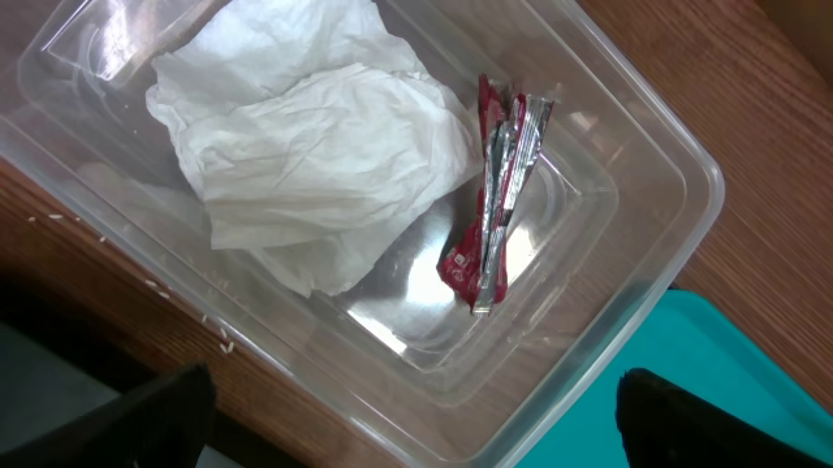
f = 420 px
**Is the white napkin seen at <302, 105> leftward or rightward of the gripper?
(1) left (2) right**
1

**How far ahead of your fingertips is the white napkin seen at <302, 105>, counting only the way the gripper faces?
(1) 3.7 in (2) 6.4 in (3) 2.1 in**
2

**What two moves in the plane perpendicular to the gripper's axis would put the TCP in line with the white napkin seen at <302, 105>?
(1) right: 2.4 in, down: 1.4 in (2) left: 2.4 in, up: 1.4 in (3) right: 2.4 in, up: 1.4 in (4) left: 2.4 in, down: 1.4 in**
2

